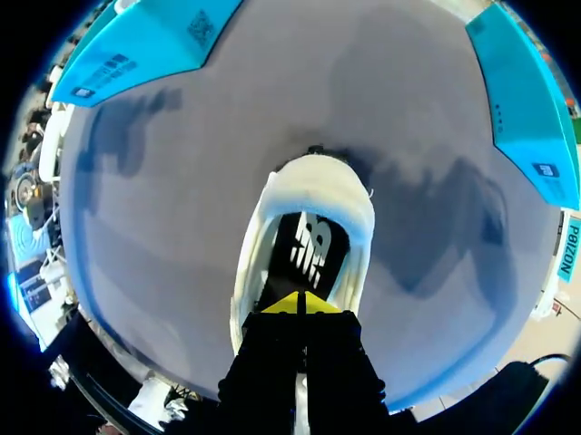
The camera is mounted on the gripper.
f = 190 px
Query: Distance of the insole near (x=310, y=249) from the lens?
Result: 5.7 in
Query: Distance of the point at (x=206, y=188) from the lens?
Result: 7.0 in
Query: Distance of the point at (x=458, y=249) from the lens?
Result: 7.3 in
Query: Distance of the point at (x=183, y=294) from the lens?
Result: 8.1 in
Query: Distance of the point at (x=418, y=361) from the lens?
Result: 8.9 in
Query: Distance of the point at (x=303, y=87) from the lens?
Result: 6.2 in
